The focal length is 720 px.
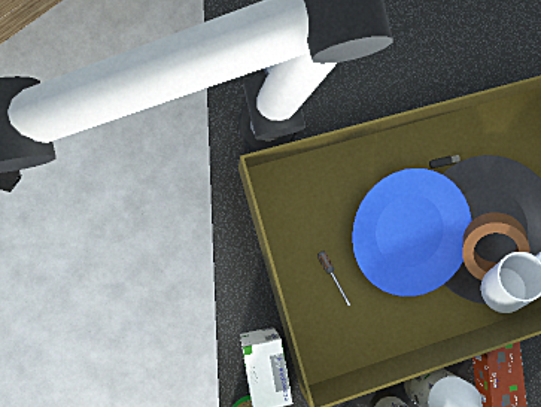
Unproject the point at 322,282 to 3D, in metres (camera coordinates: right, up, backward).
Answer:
(0.092, -0.139, -1.275)

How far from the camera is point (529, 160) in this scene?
1.313 m

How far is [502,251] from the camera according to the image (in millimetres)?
1295

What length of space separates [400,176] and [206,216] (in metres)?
0.949

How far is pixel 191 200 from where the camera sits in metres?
2.068

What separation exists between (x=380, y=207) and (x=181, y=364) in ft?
3.343

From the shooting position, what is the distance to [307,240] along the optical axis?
127.8cm

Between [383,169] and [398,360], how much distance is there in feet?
1.100

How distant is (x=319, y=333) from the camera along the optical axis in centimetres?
126.9

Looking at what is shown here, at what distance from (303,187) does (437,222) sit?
0.806 ft

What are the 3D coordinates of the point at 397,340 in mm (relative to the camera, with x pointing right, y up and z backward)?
(224, -243, -1277)

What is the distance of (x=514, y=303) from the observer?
1.097 m

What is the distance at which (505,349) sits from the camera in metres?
1.208

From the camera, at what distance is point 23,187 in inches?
80.42
